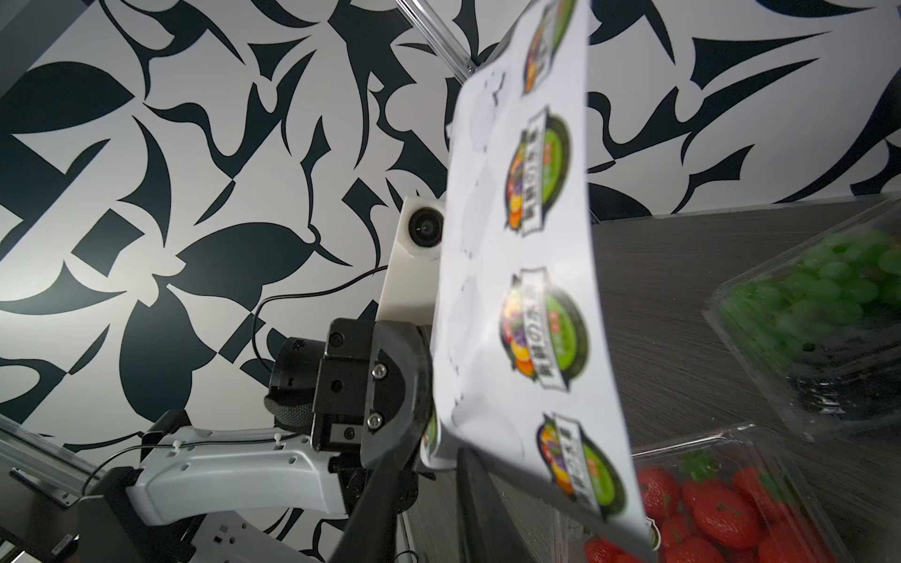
Increasing the gripper's distance from the strawberry box at (730,503) requires a lateral move to the left.
Sliding the strawberry box at (730,503) over to the small printed sticker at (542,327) would move it in the image in this vertical direction: up.
To place the strawberry box at (730,503) at the small printed sticker, the robot would have to move it horizontally to the left in the image.
the small printed sticker is the destination; in depth from the camera, the strawberry box at (730,503) goes closer
